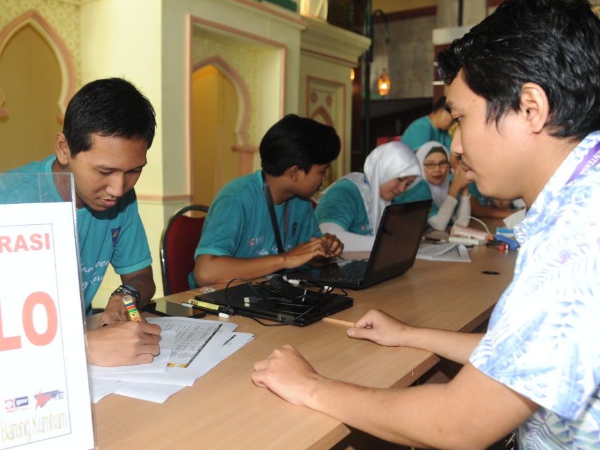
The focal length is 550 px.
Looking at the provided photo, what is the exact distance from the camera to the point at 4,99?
4.72 metres

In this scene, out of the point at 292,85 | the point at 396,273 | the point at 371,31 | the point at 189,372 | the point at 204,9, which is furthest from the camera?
the point at 371,31

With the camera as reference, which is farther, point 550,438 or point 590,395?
point 550,438

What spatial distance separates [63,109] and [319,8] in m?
3.67

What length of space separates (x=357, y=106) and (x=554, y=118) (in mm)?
8748

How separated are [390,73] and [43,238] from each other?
12.1 meters

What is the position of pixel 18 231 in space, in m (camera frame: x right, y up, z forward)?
(-0.44, -0.01, 0.83)

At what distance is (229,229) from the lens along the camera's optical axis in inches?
90.1

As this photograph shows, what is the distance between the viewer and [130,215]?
78.3 inches

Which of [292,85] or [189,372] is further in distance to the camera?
[292,85]

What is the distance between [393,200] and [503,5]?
9.40 ft

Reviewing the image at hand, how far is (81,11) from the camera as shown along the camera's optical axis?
15.9 feet

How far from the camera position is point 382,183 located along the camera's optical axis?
11.3ft

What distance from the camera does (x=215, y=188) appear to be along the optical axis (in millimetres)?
7077

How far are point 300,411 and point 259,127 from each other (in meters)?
5.09

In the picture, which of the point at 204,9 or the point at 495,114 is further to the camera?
the point at 204,9

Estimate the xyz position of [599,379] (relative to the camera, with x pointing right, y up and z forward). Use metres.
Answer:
(0.40, -0.21, 0.76)

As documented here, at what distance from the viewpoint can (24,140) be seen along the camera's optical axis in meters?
5.00

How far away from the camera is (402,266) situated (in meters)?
2.32

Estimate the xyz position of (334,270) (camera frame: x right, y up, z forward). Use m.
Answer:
(0.14, -0.19, 2.28)

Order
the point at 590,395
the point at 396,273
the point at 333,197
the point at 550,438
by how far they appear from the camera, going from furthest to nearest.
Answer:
the point at 333,197 > the point at 396,273 > the point at 550,438 > the point at 590,395

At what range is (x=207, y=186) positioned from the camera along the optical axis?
724cm

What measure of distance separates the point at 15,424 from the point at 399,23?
41.2 ft
